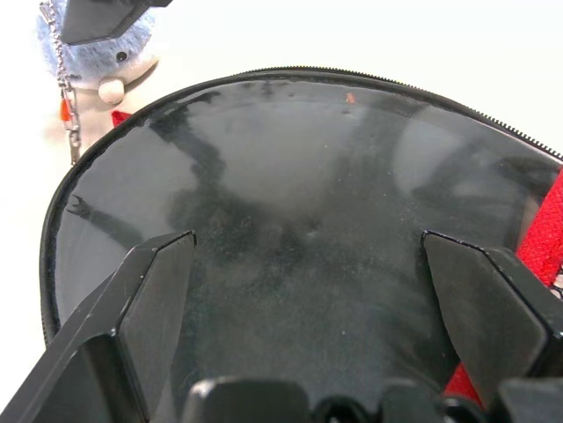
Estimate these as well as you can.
### Which one is closer up, the small pale-blue plush charm @ (119,53) or the table tennis paddle @ (299,202)?
The table tennis paddle, by the look of it.

### Which one is closer up, the spot at (448,329) or the spot at (152,73)?
The spot at (448,329), by the look of it.

### Which one is closer up, the spot at (198,282) or the spot at (230,386)?
The spot at (230,386), by the look of it.

### Which one is closer up, the spot at (407,200) or the spot at (274,406)?
The spot at (274,406), by the look of it.

### What is the direct line distance between the table tennis paddle @ (299,202) and the spot at (230,386)?
Straight line: 8.3 centimeters.

### Depth to the spot at (299,376), please.
Depth: 9.4 centimeters.

### Estimate the distance that separates the spot at (299,376) and the small pale-blue plush charm @ (119,53).
Around 19.2 centimeters.

